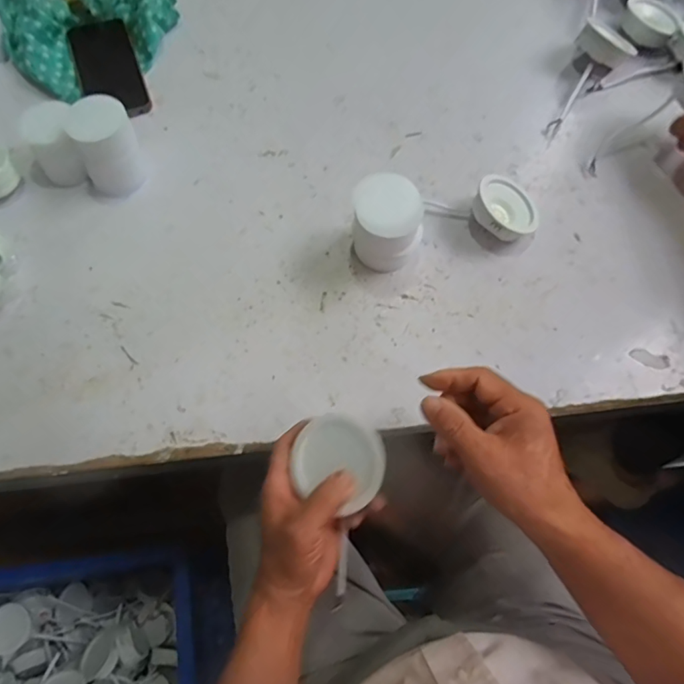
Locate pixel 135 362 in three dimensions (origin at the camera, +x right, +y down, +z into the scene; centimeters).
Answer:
(-20.0, 2.1, 47.3)

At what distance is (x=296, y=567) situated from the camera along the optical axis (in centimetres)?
33.3

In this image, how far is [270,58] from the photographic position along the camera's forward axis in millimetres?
645

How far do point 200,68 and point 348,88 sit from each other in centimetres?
19.2

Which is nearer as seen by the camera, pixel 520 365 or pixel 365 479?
pixel 365 479

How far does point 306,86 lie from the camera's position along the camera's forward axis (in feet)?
2.05

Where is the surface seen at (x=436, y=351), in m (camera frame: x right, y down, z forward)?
(0.090, 0.010, 0.479)

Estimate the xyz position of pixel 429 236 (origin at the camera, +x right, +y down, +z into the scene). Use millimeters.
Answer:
(91, -109, 531)

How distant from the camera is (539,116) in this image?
0.60m

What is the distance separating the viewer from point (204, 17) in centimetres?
67.4

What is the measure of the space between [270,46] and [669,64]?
1.577ft

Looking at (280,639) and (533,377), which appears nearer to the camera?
(280,639)

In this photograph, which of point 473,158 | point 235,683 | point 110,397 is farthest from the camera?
point 473,158

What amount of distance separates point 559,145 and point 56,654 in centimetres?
105.1

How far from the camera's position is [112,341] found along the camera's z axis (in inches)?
18.94

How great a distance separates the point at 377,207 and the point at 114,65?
1.384ft

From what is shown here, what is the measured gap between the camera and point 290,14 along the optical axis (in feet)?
2.21

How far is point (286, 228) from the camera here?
0.54m

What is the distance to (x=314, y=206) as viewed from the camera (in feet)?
1.80

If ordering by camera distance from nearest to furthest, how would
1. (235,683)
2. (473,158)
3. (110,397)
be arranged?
(235,683)
(110,397)
(473,158)

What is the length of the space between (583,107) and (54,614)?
1.06 m

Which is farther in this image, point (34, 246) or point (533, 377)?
point (34, 246)

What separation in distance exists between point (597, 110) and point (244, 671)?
0.68 m
